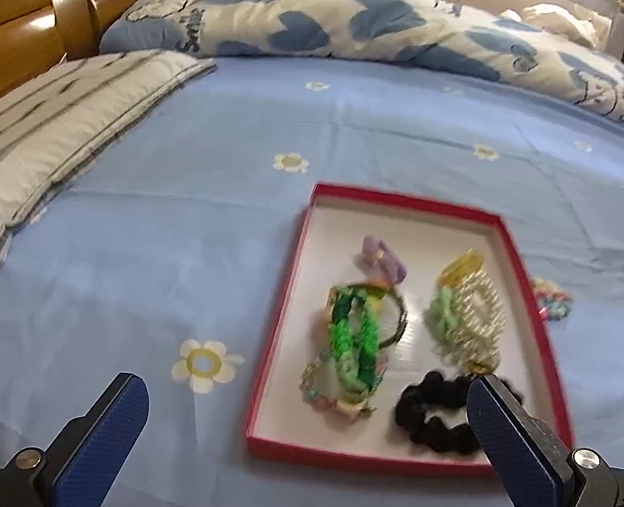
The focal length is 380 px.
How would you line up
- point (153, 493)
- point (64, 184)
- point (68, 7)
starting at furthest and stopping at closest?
1. point (68, 7)
2. point (64, 184)
3. point (153, 493)

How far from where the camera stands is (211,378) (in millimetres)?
245

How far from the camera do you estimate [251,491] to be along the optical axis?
0.617ft

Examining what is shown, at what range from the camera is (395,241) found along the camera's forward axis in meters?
0.38

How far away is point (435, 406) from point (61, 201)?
459 millimetres

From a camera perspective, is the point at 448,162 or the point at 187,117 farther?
the point at 187,117

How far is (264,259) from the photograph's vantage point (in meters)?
0.34

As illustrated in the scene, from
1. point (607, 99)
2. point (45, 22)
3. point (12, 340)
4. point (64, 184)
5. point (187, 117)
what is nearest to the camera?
point (12, 340)

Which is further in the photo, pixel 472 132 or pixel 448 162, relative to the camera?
pixel 472 132

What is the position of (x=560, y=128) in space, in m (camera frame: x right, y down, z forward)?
(0.582, -0.299, 0.725)

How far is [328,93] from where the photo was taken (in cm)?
68.6

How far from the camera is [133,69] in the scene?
60.9 centimetres

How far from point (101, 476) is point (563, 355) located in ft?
1.14

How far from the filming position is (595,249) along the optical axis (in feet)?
1.32

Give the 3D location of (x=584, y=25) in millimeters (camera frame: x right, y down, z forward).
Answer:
(1312, -1119, 1245)

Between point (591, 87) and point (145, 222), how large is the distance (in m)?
1.16

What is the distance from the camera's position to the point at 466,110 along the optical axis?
27.48 inches

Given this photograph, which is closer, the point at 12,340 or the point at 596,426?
the point at 596,426

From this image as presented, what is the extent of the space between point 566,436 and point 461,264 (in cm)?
17.0

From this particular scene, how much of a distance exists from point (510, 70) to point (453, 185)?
2.018 ft

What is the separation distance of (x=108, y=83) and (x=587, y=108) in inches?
46.24

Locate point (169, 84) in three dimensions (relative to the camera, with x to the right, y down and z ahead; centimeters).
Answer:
(-27.5, -33.2, 65.7)

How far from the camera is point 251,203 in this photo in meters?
0.41
